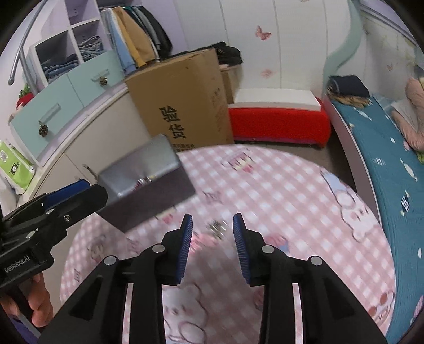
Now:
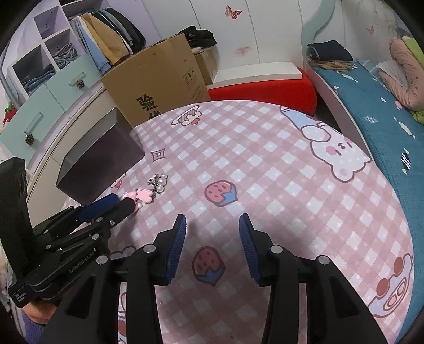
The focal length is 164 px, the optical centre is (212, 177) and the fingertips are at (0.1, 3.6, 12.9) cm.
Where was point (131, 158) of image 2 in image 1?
[182, 192]
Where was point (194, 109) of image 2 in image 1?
[244, 153]
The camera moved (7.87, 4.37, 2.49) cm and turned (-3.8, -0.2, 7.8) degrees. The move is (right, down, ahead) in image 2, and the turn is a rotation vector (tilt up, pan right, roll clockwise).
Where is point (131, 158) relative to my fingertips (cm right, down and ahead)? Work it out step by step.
In image 1: (182, 192)
Lens distortion: too large to triangulate
Depth ≈ 21.3 cm
Right of the camera ≈ -11.6 cm
Down from the camera ≈ -2.7 cm
Offset = (right, down, depth) - fingertips = (-11.6, -2.7, 21.3) - (0.1, 3.6, 12.9) = (-11.7, -6.3, 8.4) cm
Would the fingertips close on that exact spot? no
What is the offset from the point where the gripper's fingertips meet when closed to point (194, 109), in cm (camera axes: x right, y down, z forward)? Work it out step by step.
In image 1: (244, 153)
Lens distortion: small
Corrected for the turn = (244, 153) rotated by (3.8, 0.2, -7.8) degrees = (241, 138)
Parallax in x = 241 - 194 = 47 px
Pixels from centre = 241 - 212 = 29 px
Depth = (focal length * move right - pixels from centre * move ahead) / parallax = (164 * 7.87 - 29 * 2.49) / 47 = (1290.68 - 72.21) / 47 = 1218.47 / 47 = 25.9 cm
Right of the camera ≈ -3.1 cm
Down from the camera ≈ -11.4 cm
Offset = (right, down, depth) - fingertips = (-3.1, -11.4, 25.9) - (0.1, 3.6, 12.9) = (-3.2, -15.0, 13.0) cm
Would the fingertips close on that exact spot? no
